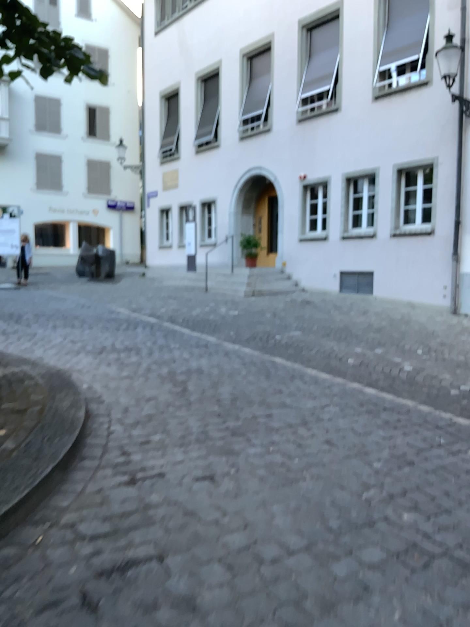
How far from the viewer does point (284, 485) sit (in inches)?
117

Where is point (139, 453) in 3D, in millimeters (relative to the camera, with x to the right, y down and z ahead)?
(-584, 905, 3250)

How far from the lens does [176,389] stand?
15.7 ft

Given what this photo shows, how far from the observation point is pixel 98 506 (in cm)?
250

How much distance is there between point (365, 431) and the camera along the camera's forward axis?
411 cm

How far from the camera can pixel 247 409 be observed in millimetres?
4387

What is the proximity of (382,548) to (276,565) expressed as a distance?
547mm

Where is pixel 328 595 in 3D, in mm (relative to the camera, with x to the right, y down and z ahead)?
(360, 1105, 2014)

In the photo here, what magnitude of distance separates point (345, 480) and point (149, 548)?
137cm

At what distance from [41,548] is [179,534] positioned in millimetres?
574

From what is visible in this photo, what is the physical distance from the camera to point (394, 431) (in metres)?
4.19

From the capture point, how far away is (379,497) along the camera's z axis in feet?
9.60

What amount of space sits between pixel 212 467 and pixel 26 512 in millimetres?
1103

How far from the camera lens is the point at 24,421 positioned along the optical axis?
340 centimetres

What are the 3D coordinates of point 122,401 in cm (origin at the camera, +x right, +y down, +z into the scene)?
(-91, 77, 426)

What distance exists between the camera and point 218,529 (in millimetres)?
2416
